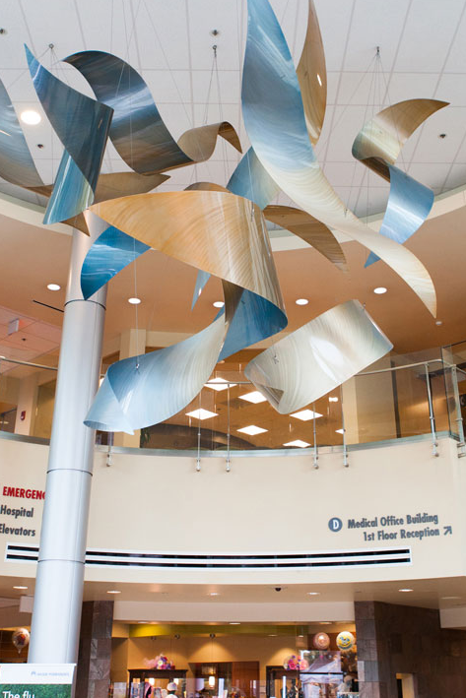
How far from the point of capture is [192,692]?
47.3 ft

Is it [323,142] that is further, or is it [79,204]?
[323,142]

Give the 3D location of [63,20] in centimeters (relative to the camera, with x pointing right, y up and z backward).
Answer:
(-192, 374, -904)

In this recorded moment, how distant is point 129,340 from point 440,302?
637 centimetres

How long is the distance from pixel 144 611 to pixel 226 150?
26.2 ft

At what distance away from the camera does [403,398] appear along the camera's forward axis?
12.2 meters

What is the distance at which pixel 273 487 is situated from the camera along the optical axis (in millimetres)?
12467

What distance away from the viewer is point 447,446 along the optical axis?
1152 centimetres

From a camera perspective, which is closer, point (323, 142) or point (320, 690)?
point (323, 142)

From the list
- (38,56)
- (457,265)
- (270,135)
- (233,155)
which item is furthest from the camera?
(457,265)

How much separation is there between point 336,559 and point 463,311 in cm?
634

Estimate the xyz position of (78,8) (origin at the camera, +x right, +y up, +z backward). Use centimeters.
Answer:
(-172, 379, -885)

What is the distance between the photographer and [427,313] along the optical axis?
16.5 metres

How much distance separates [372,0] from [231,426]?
6751 mm

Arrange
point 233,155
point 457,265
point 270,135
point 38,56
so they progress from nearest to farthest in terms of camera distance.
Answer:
point 270,135 → point 38,56 → point 233,155 → point 457,265

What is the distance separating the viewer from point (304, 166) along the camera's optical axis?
5.20 m

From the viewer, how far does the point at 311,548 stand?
1201 centimetres

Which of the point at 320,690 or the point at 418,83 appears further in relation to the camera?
the point at 320,690

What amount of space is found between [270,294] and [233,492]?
7778mm

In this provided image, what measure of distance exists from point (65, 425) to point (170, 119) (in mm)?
4322

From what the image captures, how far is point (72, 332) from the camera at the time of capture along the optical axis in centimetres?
1140

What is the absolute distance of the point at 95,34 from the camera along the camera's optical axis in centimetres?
927

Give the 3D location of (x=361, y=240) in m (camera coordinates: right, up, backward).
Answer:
(0.88, 0.74, -5.53)
